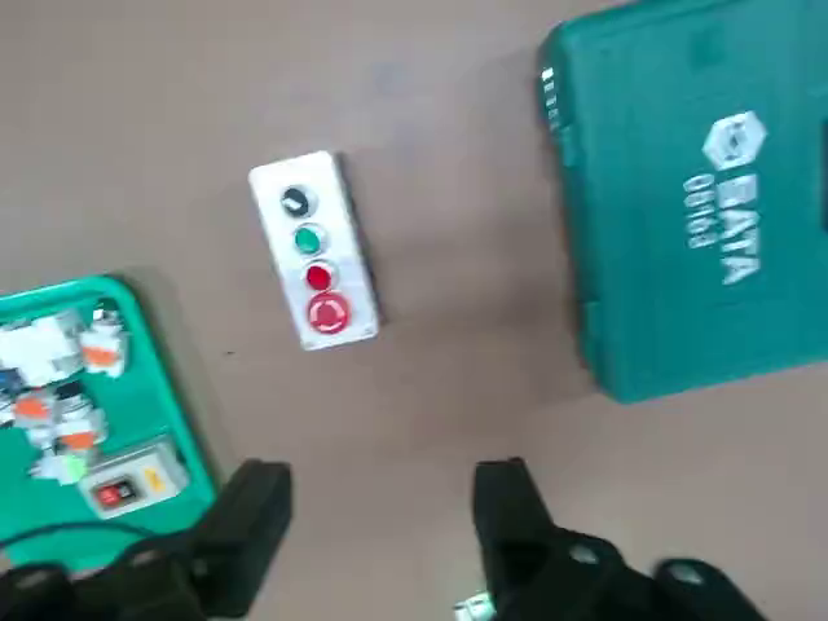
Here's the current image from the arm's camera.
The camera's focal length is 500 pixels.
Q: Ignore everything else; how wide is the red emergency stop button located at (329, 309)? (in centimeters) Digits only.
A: 3.7
